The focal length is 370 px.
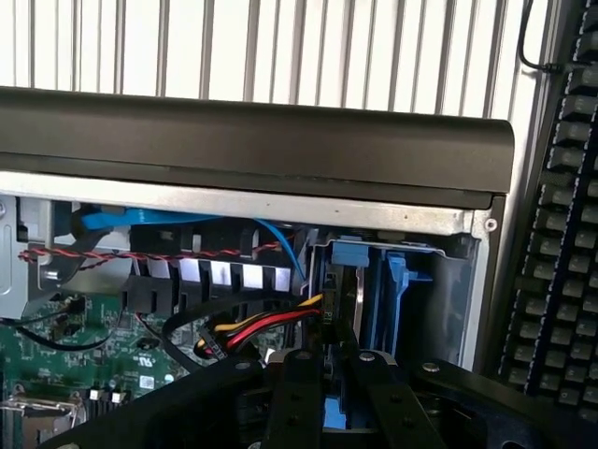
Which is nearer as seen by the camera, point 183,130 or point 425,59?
point 183,130

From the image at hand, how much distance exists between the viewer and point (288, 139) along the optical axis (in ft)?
0.490

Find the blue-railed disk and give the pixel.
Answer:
(338,412)

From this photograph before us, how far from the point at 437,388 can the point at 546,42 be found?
32.1 centimetres

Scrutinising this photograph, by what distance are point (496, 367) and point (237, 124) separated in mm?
293

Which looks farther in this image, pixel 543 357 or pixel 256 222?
pixel 543 357

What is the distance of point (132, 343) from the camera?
33.2 centimetres

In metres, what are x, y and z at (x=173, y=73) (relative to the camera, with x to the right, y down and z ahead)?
(-0.113, -0.139, 0.328)

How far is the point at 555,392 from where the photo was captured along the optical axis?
0.290 metres

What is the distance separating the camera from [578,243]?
0.905ft

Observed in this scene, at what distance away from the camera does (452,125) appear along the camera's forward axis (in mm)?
148

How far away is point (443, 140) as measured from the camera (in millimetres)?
146

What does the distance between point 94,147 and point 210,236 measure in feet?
0.279

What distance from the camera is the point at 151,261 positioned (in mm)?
239

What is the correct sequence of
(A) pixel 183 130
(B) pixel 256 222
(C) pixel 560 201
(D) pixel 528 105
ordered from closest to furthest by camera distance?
(A) pixel 183 130 → (B) pixel 256 222 → (C) pixel 560 201 → (D) pixel 528 105

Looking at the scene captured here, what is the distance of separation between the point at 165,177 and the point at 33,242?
0.152m

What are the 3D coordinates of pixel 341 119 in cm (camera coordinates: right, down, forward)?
(1.7, -4.5, 15.0)

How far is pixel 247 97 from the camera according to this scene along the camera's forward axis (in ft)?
1.071
